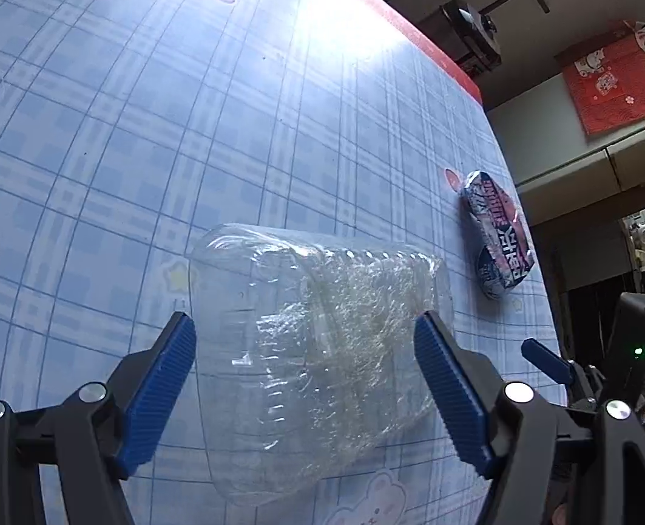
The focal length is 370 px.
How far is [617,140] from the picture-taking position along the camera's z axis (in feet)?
3.523

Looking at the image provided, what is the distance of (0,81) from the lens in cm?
11.0

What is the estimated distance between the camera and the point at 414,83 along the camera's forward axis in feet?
1.156

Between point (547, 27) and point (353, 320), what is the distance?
1733mm

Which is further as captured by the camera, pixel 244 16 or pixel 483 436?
pixel 244 16

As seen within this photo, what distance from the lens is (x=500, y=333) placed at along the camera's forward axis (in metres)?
0.333

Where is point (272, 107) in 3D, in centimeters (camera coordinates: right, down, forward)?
(-3.1, -9.6, 21.8)

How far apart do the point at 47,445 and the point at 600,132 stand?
168.5 centimetres

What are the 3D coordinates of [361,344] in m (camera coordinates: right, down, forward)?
(0.018, 0.038, 0.169)

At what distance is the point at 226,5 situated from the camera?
0.213 meters

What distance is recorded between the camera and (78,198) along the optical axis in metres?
0.133

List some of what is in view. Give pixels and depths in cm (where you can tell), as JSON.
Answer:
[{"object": "blue checked tablecloth", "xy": [64, 108], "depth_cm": 13.3}, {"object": "crushed clear plastic container", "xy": [320, 370]}]

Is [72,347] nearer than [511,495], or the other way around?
[511,495]

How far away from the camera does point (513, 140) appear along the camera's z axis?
1.480 metres

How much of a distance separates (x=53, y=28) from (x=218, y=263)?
0.158 meters

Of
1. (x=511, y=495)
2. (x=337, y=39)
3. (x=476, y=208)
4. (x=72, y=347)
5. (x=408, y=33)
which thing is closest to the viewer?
(x=511, y=495)

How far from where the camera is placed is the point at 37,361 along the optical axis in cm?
10.9

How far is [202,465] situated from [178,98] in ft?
0.597
